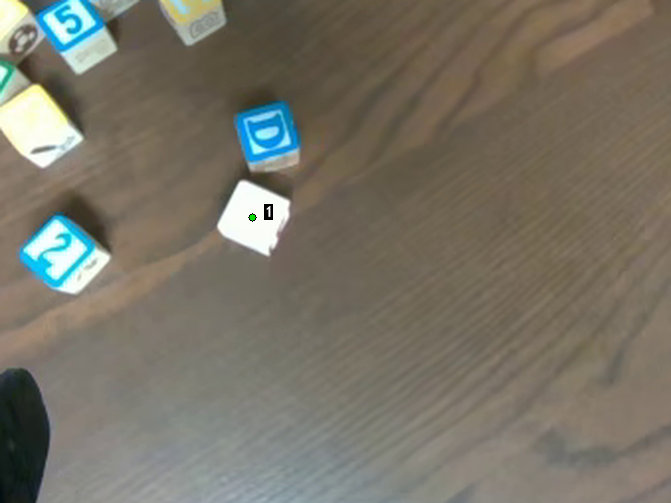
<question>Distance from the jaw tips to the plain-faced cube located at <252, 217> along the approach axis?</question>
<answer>Still 24.4 centimeters.</answer>
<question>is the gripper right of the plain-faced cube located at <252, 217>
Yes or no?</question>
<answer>Yes.</answer>
